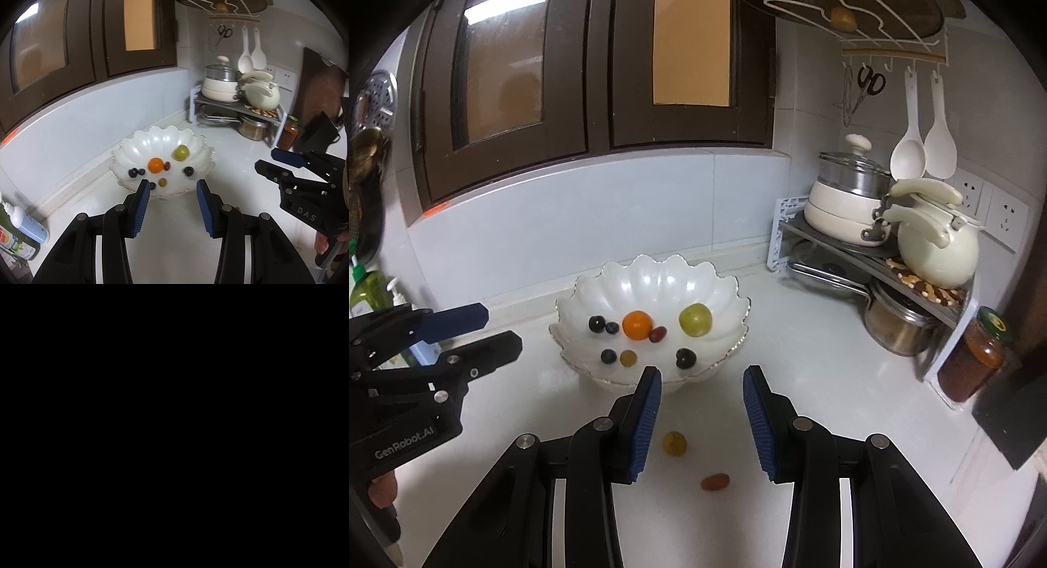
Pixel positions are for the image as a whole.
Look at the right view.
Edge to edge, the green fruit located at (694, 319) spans 49 mm.
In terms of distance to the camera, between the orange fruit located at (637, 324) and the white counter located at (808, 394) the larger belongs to the orange fruit.
